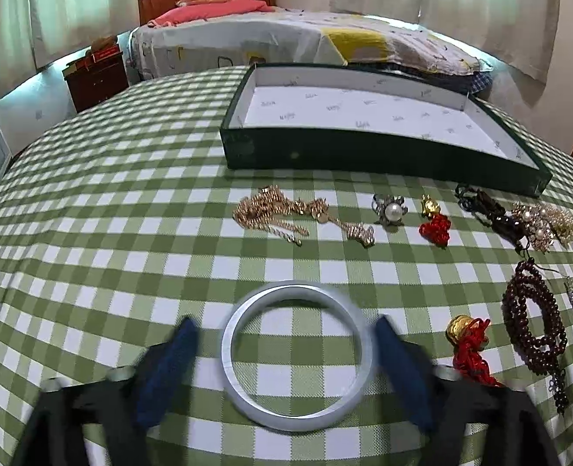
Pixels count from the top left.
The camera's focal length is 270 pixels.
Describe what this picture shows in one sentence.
A blurry dark gripper reaches over a table with a green and white checked cloth, where a pale ring, small pieces of jewelry and a dark green box with a white inside are laid out, with a bed in the background.
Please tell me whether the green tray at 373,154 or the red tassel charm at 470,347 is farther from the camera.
green tray
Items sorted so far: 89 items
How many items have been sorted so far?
89 items
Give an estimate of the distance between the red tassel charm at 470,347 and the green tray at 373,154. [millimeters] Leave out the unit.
143
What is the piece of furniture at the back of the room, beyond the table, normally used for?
Sleeping
